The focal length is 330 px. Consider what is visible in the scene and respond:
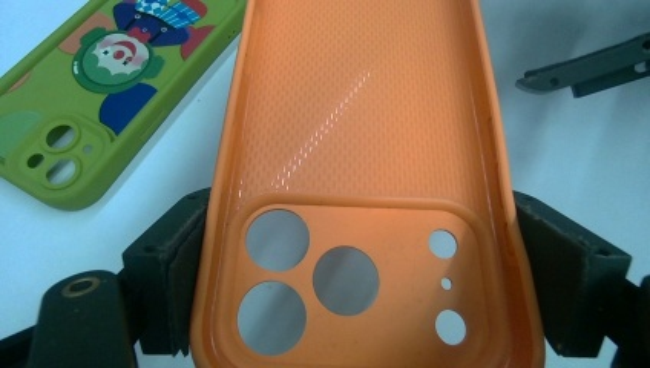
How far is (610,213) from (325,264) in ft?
0.479

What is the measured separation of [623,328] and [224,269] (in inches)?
2.99

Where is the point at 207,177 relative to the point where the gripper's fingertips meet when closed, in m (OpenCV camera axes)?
(-0.067, -0.011, 0.049)

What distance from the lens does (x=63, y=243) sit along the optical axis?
0.149 m

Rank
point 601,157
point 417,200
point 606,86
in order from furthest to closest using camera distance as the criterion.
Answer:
point 601,157
point 606,86
point 417,200

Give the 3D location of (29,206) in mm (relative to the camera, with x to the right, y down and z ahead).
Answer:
(-137, 10, 153)

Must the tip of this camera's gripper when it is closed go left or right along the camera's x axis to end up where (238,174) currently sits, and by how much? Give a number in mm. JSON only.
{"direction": "left", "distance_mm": 31}

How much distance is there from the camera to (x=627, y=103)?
0.621 ft

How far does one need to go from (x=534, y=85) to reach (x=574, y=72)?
0.012 meters

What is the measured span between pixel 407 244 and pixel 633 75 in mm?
107

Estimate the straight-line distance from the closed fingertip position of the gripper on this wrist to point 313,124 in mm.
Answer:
36

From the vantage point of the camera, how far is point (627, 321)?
0.186 ft

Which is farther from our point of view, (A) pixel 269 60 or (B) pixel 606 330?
(A) pixel 269 60

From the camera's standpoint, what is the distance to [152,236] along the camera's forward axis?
65 mm

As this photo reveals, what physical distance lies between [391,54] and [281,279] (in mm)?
70

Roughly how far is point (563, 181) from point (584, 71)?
7.4 cm

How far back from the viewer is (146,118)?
0.528ft

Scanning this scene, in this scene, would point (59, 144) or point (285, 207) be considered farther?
point (59, 144)

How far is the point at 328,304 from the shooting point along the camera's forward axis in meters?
0.144

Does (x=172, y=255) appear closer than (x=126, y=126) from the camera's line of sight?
Yes

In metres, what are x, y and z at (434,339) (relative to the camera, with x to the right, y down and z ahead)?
(0.023, 0.033, 0.070)

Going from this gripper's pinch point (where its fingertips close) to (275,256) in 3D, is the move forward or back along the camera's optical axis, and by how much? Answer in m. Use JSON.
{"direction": "forward", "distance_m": 0.037}

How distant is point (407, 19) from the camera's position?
0.103 meters

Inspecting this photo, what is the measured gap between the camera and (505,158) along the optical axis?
7.8cm

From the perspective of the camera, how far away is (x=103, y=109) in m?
0.161

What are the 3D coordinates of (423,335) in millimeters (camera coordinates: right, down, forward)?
(21, 32, 70)

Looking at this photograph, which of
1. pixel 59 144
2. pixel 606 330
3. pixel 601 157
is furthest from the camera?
pixel 601 157
